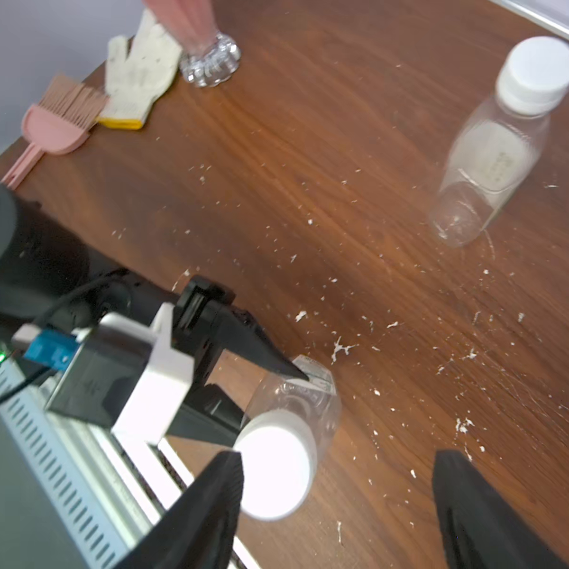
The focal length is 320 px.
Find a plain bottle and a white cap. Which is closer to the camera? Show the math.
Plain bottle: at (499, 143), depth ≈ 23.3 cm
White cap: at (537, 76), depth ≈ 19.8 cm
Comparison: 19.8 < 23.3
Closer to the camera: white cap
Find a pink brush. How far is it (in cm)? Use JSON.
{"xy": [57, 123], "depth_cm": 48.3}
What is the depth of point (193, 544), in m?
0.064
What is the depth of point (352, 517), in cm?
31.5
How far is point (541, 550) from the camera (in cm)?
6.1
